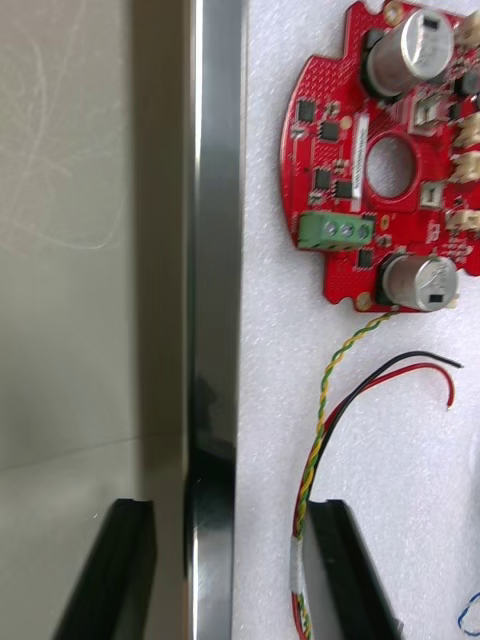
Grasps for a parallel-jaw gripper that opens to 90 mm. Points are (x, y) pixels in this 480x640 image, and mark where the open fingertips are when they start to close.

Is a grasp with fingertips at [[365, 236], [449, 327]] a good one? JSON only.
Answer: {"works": true}

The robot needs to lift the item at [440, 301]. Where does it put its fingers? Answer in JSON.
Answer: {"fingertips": [[407, 339], [418, 222]]}

